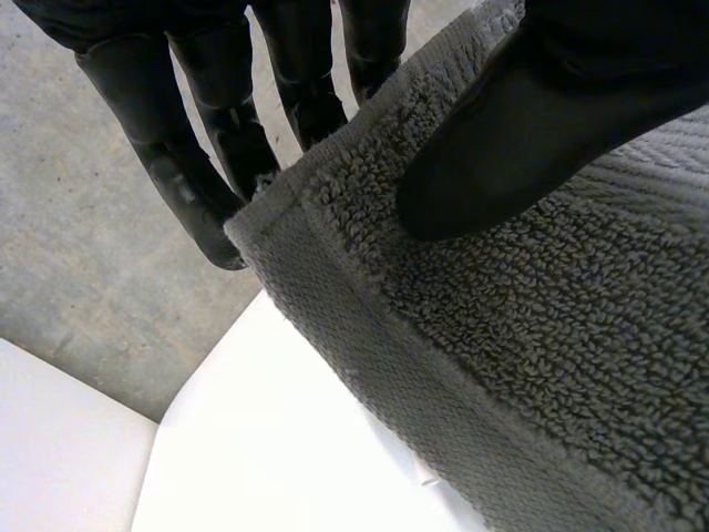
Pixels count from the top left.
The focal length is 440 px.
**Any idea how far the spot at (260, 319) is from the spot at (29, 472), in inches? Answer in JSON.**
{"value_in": 8.8}

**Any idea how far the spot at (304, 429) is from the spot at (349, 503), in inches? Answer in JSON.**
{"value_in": 2.7}

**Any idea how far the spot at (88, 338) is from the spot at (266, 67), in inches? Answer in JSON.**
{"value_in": 14.5}

